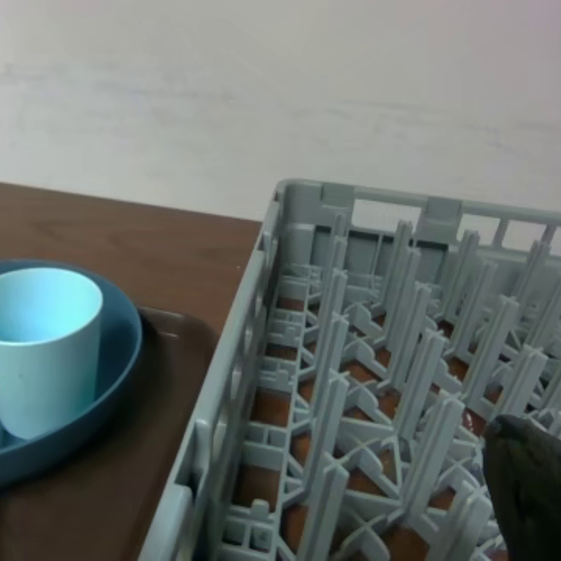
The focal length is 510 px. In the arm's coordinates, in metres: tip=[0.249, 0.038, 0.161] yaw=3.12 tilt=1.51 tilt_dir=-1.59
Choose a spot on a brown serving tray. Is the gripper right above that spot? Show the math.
Brown serving tray: pixel (75, 513)
Spot straight below the gripper: below the picture
Error right in the picture ≈ -0.073 m
Error up in the picture ≈ 0.110 m
Picture right, in the arm's axes = (cos(yaw), sin(yaw)) = (cos(3.12), sin(3.12)) = (-1.000, 0.022)
Picture up, in the arm's axes = (-sin(yaw), cos(yaw)) = (-0.022, -1.000)
Move = error right × picture right + error up × picture up = -0.073 × (-1.000, 0.022) + 0.110 × (-0.022, -1.000) = (0.071, -0.112) m
New position = tip + move = (0.249, 0.038) + (0.071, -0.112) = (0.320, -0.074) m
Length of the move = √(0.071² + (-0.112)²) = 0.133 m
Lined up (within 0.02 m)? 0.133 ≥ 0.02, so no
